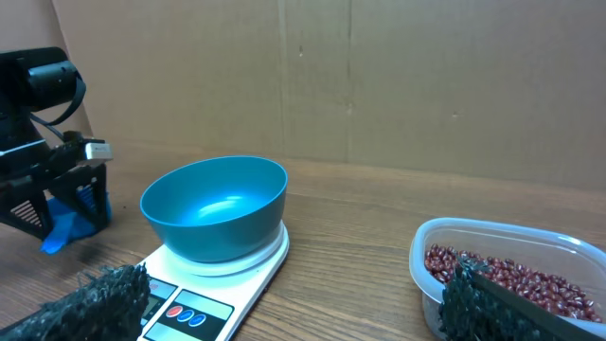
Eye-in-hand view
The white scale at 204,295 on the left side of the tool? Yes
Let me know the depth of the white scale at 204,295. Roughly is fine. The camera is 12 in from the white scale at 204,295.
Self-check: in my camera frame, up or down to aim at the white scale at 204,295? It has to go down to point at the white scale at 204,295.
